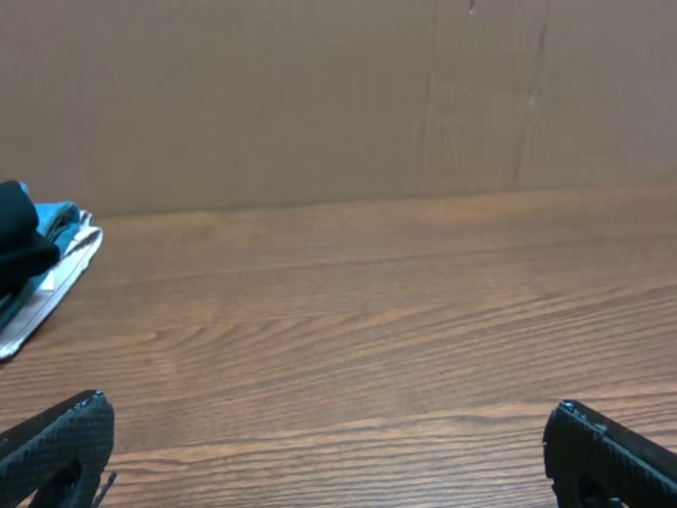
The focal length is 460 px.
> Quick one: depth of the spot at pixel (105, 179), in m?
0.569 meters
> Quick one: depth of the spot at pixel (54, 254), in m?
0.357 meters
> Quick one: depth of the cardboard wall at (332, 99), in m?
0.560 meters
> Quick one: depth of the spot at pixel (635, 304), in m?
0.423 meters
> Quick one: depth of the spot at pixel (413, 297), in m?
0.433 meters
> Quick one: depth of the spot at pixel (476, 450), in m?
0.286 meters
